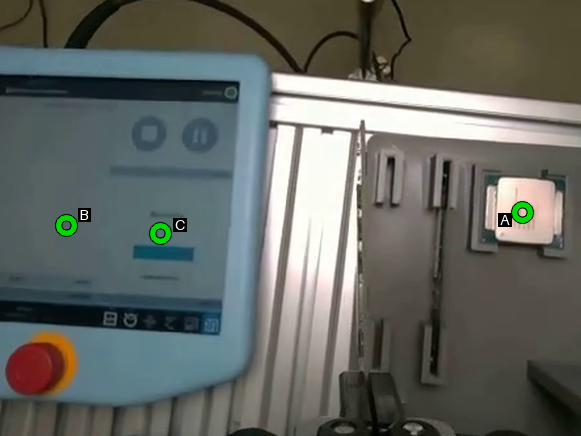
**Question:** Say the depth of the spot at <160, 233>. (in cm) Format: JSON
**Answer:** {"estimate_cm": 34.0}

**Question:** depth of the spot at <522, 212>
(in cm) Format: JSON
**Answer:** {"estimate_cm": 32.8}

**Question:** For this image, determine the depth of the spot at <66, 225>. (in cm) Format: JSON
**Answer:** {"estimate_cm": 34.8}

